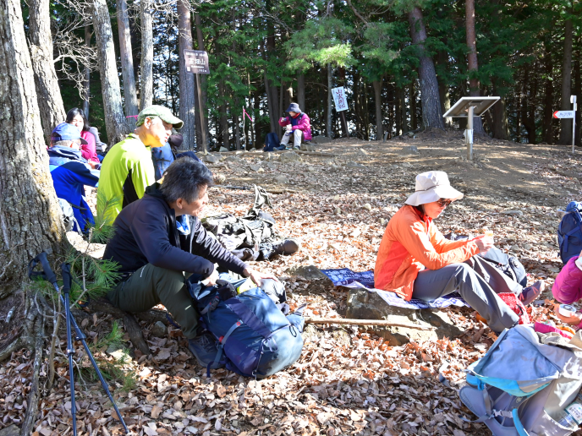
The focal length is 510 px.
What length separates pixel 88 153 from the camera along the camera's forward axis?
8.43 meters

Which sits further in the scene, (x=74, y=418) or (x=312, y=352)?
(x=312, y=352)

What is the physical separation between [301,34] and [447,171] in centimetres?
577

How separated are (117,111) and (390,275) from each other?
8.20 metres

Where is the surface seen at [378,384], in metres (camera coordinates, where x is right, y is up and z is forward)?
(0.58, -1.11, 3.49)

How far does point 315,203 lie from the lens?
8.10 m

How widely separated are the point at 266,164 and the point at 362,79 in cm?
1295

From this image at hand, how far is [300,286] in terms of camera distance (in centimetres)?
474

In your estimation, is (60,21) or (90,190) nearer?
(90,190)

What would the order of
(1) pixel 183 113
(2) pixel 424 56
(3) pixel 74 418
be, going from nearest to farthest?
(3) pixel 74 418 < (1) pixel 183 113 < (2) pixel 424 56

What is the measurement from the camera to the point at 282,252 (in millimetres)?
5552

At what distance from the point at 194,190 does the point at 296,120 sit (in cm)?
1031

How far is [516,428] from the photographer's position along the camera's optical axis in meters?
2.95

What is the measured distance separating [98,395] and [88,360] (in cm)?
25

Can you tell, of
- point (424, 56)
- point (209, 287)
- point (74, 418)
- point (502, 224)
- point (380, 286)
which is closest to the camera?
point (74, 418)

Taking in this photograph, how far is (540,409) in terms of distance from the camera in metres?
2.93

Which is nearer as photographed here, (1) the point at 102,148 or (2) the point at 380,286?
(2) the point at 380,286

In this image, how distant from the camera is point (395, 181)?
970 centimetres

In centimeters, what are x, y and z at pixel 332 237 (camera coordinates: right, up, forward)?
(51, -24, 637)

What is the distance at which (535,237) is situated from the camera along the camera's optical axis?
6.87m

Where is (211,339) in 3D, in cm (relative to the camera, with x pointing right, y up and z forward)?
(-55, -83, 356)

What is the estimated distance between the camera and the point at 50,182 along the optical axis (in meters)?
3.76

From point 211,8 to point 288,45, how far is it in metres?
4.09
